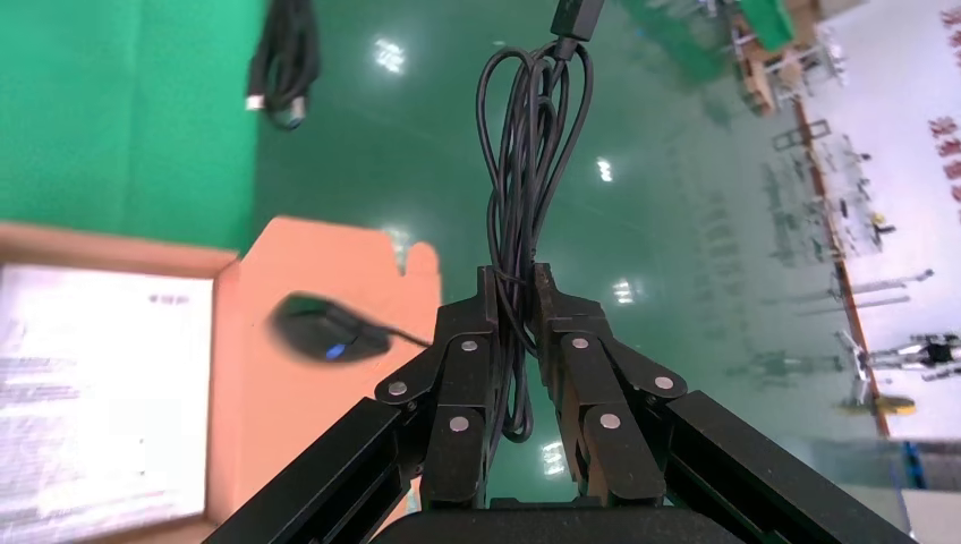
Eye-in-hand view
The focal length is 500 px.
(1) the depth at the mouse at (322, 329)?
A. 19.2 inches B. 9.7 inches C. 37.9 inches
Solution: A
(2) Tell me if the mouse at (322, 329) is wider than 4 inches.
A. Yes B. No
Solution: B
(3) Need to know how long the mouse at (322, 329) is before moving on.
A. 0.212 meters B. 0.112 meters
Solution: B
